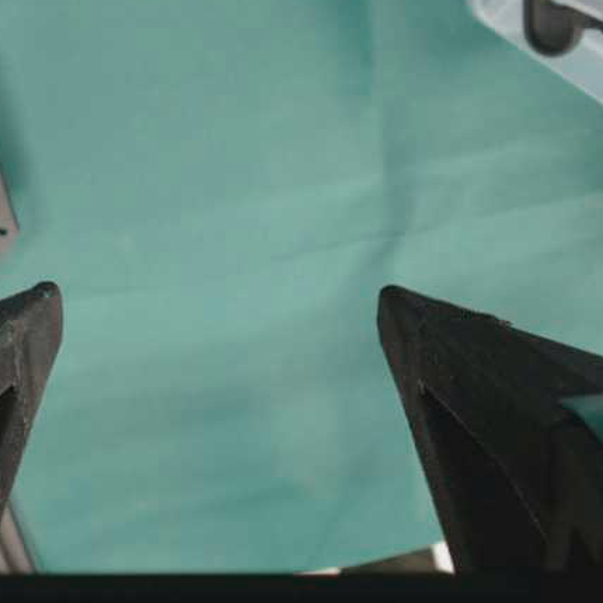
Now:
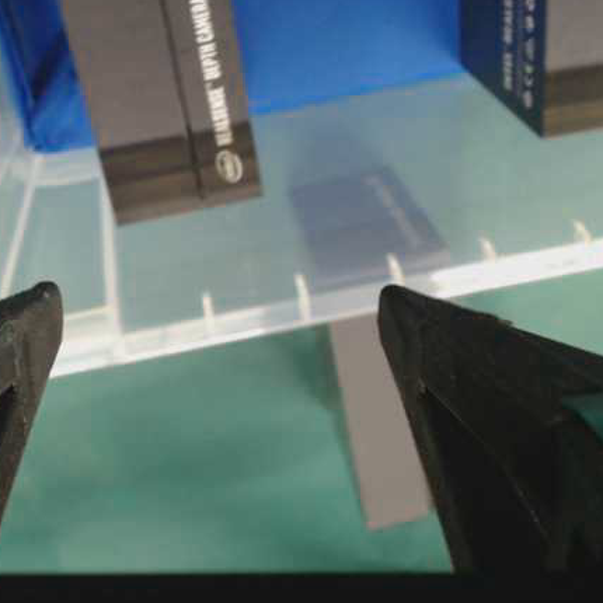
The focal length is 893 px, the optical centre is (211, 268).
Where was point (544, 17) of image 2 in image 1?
out of view
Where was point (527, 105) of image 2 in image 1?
out of view
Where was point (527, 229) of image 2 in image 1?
out of view
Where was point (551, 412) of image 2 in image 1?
on the gripper
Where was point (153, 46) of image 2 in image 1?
out of view
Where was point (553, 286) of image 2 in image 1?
out of view
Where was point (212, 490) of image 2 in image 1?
hidden
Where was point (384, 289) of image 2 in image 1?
on the gripper
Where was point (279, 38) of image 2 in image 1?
out of view
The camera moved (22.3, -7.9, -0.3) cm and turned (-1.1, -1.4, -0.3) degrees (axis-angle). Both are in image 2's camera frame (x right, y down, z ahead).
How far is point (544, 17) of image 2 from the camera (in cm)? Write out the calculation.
In image 1: out of view, so can't triangulate
Depth by eye ≈ 29.3 cm
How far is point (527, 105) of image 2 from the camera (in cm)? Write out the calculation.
In image 1: out of view, so can't triangulate
Depth by eye ≈ 31.9 cm
